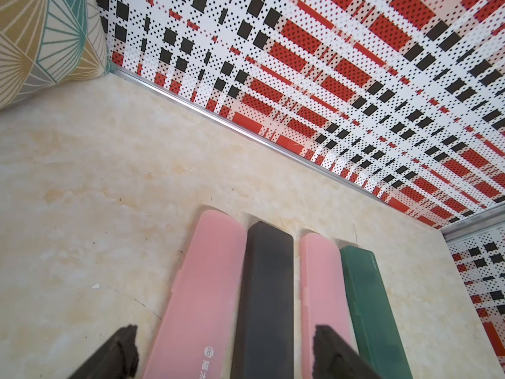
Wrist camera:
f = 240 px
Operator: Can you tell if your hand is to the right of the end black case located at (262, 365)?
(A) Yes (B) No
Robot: B
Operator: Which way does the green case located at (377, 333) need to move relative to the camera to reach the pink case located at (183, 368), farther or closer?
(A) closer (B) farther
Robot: A
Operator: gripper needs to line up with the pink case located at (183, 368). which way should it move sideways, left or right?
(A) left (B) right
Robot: A
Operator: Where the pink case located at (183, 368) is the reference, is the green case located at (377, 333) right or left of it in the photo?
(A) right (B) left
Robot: A
